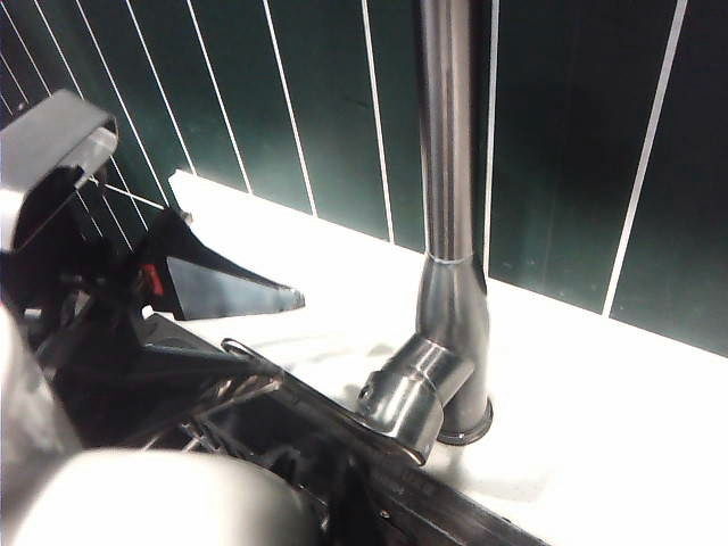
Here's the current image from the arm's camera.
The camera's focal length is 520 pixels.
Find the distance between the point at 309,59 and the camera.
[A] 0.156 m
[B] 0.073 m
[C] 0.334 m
C
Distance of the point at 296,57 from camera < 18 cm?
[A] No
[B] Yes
A
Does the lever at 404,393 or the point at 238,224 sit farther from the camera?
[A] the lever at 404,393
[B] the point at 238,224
B
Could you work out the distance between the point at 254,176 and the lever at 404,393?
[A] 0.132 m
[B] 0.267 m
B
